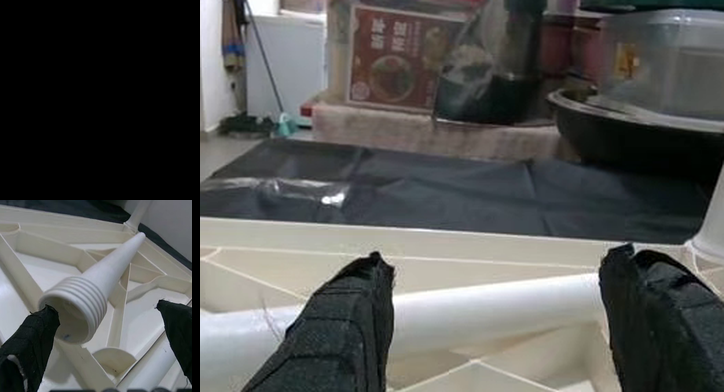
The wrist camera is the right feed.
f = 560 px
Q: Is the spot at (503, 10) located more distant from the camera compared to the spot at (691, 46)?
A) Yes
B) No
A: A)
Q: Work out how far the spot at (371, 372) is from the camera's viewpoint.
A) 80 mm
B) 56 mm
A: A)
Q: How far is the spot at (503, 103) from where the picture was taken?
A) 507 mm
B) 1129 mm
C) 756 mm
D) 1684 mm
A: B)
